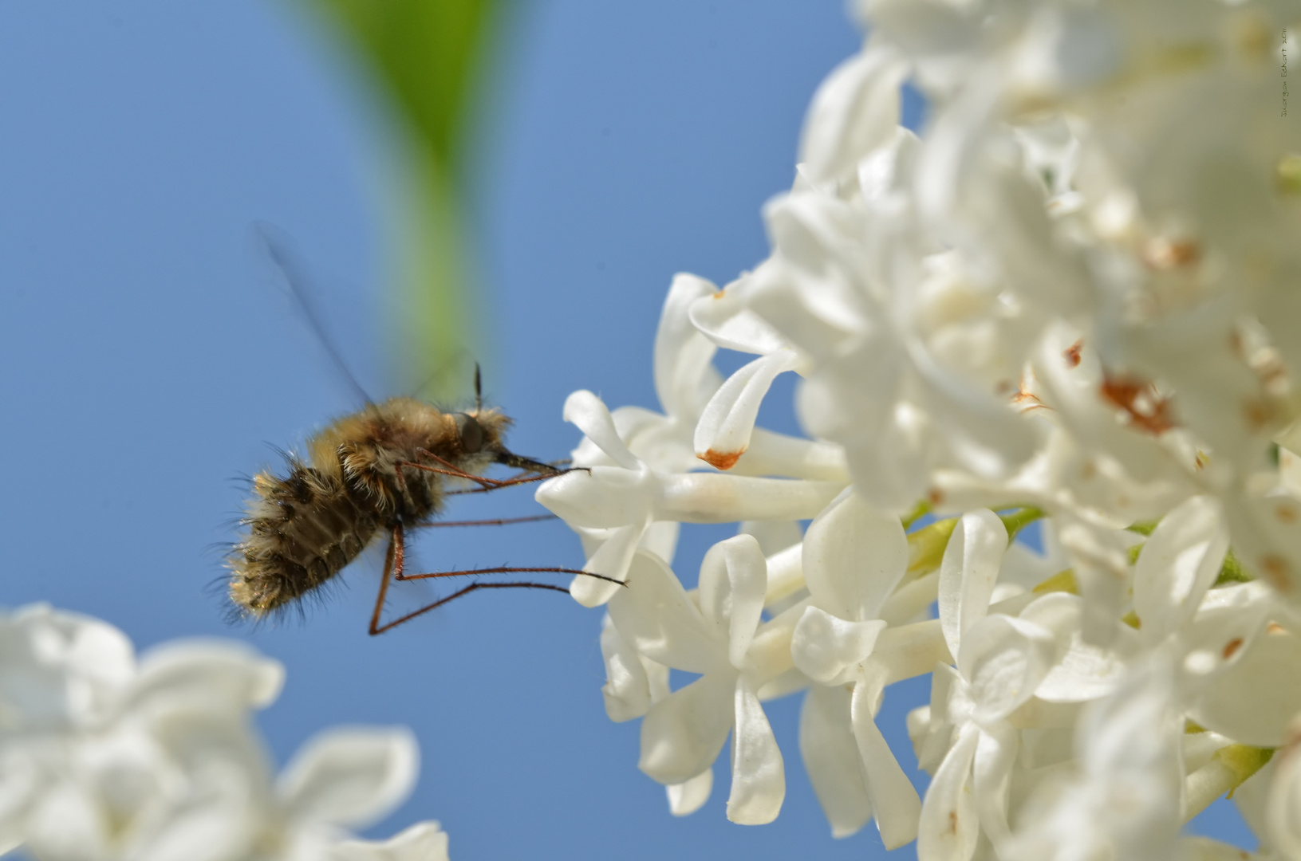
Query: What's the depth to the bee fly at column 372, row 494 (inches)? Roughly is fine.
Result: 3 inches
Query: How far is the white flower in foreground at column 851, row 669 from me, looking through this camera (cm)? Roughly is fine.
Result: 6 centimeters
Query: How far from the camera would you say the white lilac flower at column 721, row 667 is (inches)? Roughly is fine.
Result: 3 inches
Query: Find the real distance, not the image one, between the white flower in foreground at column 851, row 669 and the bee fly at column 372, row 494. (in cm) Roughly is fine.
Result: 3 centimeters
